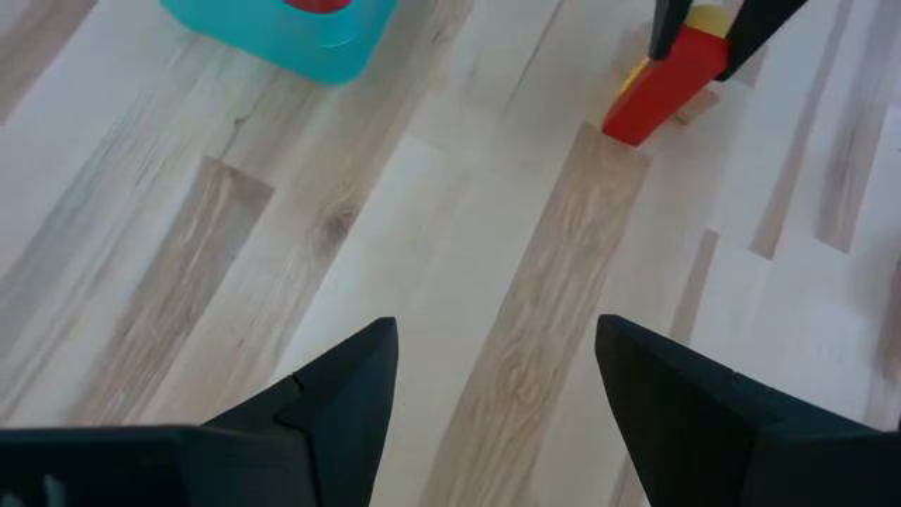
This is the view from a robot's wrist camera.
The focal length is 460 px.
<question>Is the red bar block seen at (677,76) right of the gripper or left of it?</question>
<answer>From what I can see, right.</answer>
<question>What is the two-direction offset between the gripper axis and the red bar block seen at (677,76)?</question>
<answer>The gripper should go 0.093 meters to the right and 0.063 meters up.</answer>
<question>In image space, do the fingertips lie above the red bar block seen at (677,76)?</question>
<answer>No.</answer>
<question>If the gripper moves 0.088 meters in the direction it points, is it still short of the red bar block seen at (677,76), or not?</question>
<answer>yes</answer>
